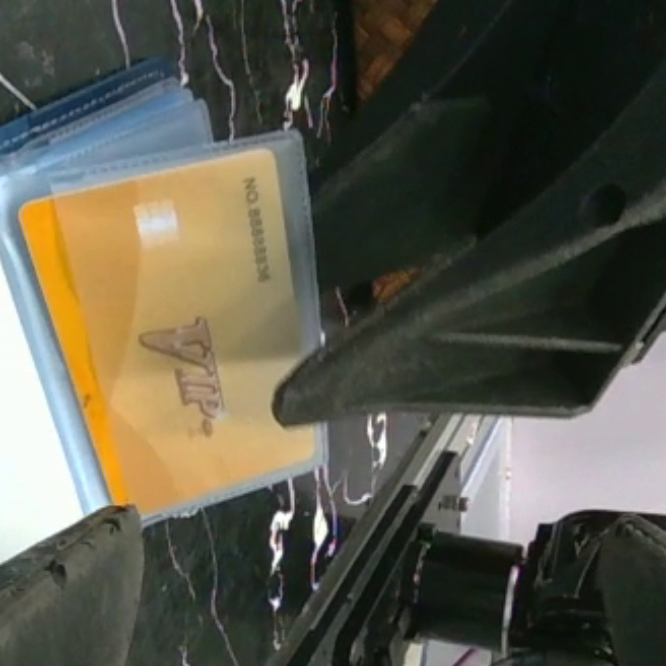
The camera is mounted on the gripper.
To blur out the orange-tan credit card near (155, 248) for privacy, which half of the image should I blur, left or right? left
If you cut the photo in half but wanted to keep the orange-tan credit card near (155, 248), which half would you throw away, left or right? right
